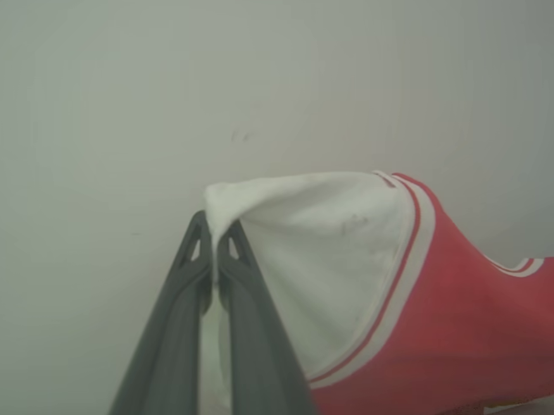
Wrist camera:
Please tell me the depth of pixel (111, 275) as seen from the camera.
30.6 cm

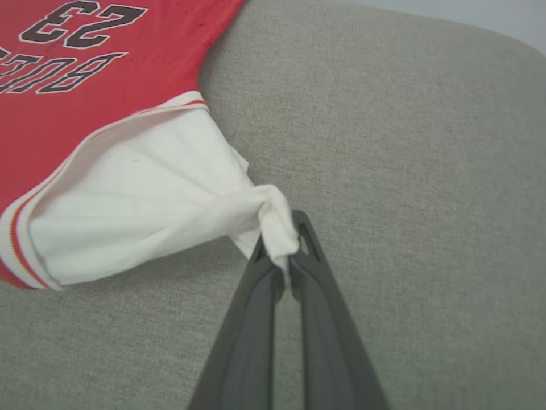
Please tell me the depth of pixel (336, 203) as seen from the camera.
18.0 cm

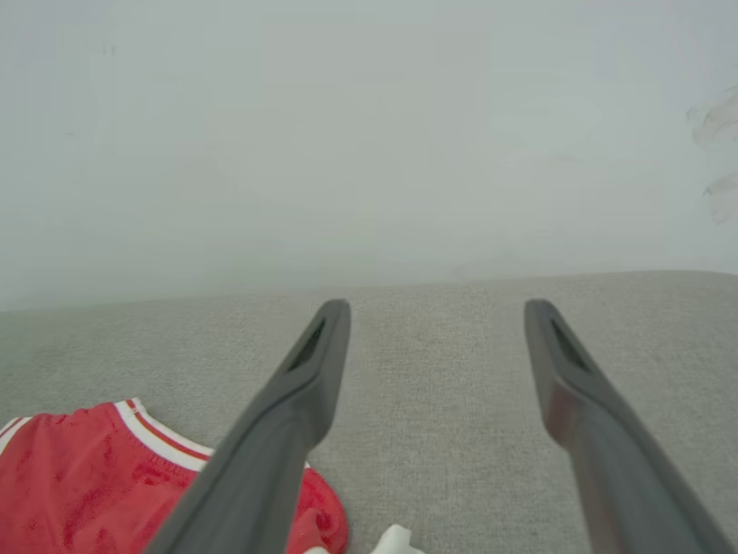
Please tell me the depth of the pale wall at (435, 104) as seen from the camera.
52.5 cm

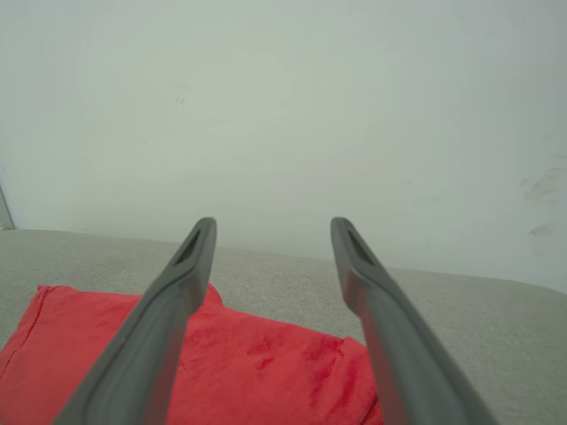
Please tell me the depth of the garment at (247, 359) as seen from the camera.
22.1 cm

